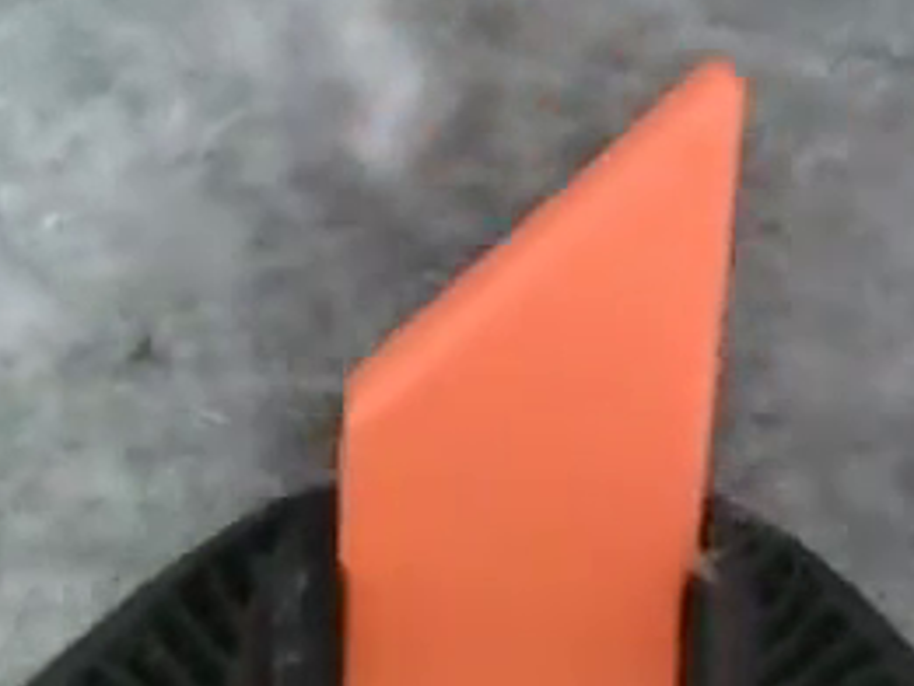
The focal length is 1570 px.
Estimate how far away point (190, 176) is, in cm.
11.7
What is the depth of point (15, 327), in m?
0.119
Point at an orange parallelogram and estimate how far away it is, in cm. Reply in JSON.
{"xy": [530, 425], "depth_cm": 11.2}
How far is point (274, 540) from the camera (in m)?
0.117
